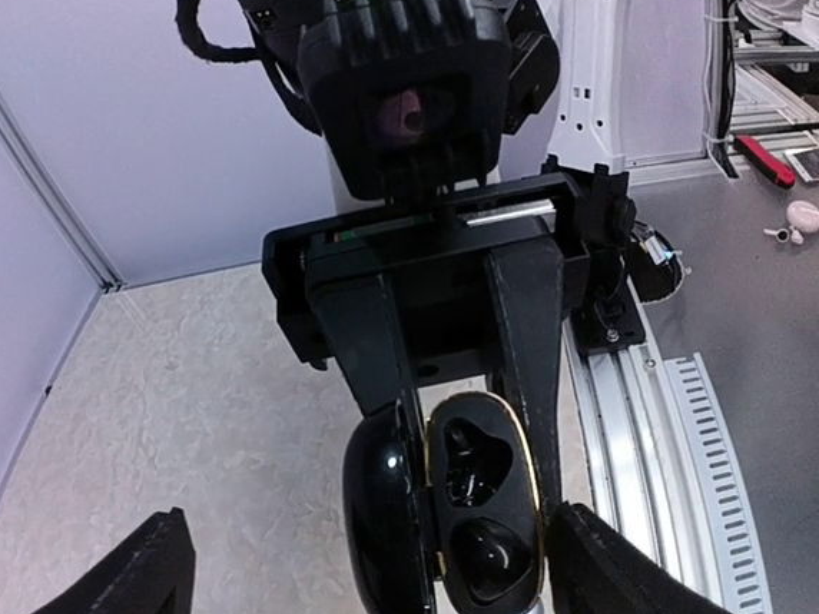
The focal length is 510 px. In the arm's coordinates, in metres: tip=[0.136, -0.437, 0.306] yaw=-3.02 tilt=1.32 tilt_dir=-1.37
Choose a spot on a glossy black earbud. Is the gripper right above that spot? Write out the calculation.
Glossy black earbud: pixel (493, 558)
Going straight down, the gripper lands at: (368, 539)
Offset right in the image ≈ 0.023 m
Offset up in the image ≈ -0.007 m
Image right, in the arm's axes = (cos(yaw), sin(yaw)) = (cos(-3.02), sin(-3.02)) = (-0.993, -0.121)
Image up, in the arm's axes = (-sin(yaw), cos(yaw)) = (0.121, -0.993)
Move = offset right * image right + offset up * image up = 0.023 * (-0.993, -0.121) + (-0.007) * (0.121, -0.993) = (-0.024, 0.004) m
Target = tip + move = (0.136, -0.437) + (-0.024, 0.004) = (0.112, -0.433) m
Distance to move = sqrt((-0.024)^2 + 0.004^2) = 0.024 m
Lined up (within 0.02 m)? 0.024 >= 0.02, so no
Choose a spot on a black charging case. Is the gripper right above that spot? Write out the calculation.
Black charging case: pixel (441, 491)
Going straight down, the gripper lands at: (368, 539)
Offset right in the image ≈ 0.015 m
Offset up in the image ≈ 0.008 m
Image right, in the arm's axes = (cos(yaw), sin(yaw)) = (cos(-3.02), sin(-3.02)) = (-0.993, -0.121)
Image up, in the arm's axes = (-sin(yaw), cos(yaw)) = (0.121, -0.993)
Move = offset right * image right + offset up * image up = 0.015 * (-0.993, -0.121) + 0.008 * (0.121, -0.993) = (-0.014, -0.010) m
Target = tip + move = (0.136, -0.437) + (-0.014, -0.010) = (0.122, -0.447) m
Distance to move = sqrt((-0.014)^2 + (-0.010)^2) = 0.017 m
Lined up (within 0.02 m)? 0.017 < 0.02, so yes
